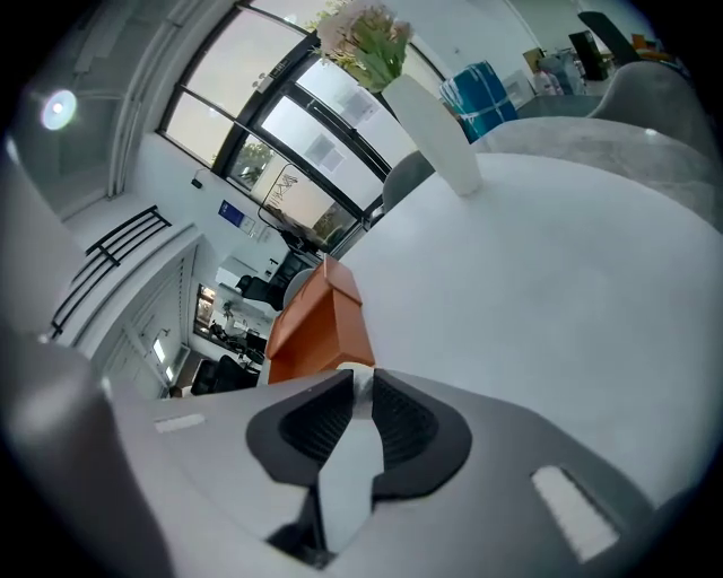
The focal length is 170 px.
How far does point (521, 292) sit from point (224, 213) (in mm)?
3318

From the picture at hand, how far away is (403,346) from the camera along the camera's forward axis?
0.191 m

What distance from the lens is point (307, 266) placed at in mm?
2852

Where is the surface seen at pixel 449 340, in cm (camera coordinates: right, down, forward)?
(8.3, 5.4, 15.4)

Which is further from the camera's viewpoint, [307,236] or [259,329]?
[259,329]

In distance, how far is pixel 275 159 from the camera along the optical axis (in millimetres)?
1999

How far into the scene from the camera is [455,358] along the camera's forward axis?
0.140 meters

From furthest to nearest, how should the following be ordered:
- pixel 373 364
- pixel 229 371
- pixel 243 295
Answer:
pixel 243 295 → pixel 229 371 → pixel 373 364

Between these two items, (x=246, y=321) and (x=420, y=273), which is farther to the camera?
(x=246, y=321)

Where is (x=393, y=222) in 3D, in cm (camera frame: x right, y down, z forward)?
(6.8, -15.0, 38.6)

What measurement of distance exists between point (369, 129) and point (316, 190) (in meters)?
1.171

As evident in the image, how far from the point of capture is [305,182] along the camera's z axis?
7.354ft

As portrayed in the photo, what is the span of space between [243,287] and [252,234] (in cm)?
91.0

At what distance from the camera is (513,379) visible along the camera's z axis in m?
0.096

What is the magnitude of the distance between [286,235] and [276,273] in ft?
2.109

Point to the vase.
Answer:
[429,125]

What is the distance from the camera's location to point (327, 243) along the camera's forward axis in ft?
9.768

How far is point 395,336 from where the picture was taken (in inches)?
8.14
